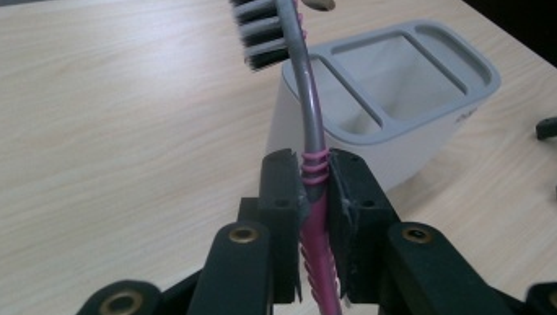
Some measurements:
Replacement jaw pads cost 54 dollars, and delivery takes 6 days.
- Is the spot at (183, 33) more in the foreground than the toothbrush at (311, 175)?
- no
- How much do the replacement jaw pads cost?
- The replacement jaw pads cost 54 dollars.
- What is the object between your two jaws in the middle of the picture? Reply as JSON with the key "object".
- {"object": "toothbrush"}
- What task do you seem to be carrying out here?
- You seem to be handling a toothbrush, probably to put it in or take it out of the holder.
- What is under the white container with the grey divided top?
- The container is on a light wood-look tabletop.
